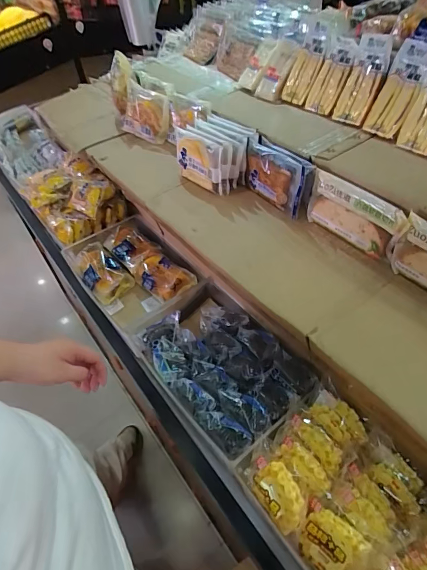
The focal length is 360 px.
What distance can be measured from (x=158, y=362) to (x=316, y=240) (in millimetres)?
349

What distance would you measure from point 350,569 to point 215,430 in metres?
0.23

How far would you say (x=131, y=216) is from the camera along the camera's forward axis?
92.1 cm

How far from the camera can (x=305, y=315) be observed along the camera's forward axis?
533mm

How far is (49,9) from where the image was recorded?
6.608 feet

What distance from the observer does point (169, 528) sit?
1.21m

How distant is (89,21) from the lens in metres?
2.19

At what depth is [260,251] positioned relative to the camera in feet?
2.09

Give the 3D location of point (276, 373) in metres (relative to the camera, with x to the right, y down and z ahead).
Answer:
(0.102, 0.143, 0.591)

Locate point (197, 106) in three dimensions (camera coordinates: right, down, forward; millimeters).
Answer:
(-35, -396, 806)

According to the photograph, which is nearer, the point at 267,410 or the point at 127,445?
the point at 267,410

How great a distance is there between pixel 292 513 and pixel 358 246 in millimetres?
409

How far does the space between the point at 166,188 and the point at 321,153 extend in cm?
33.6

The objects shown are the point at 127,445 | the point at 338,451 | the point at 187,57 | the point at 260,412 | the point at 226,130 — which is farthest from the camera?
the point at 127,445

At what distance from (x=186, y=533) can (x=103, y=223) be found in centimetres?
101.2

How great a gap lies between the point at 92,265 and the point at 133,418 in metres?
0.83

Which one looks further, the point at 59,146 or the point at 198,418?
the point at 59,146

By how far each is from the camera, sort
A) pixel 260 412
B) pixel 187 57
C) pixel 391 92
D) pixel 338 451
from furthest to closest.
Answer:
1. pixel 187 57
2. pixel 391 92
3. pixel 260 412
4. pixel 338 451

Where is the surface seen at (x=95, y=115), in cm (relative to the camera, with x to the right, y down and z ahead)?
(-35.4, -51.0, 109.4)

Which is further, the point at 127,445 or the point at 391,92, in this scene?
the point at 127,445

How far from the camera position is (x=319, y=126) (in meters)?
0.72

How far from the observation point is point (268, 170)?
681mm

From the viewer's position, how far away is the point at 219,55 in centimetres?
94.8
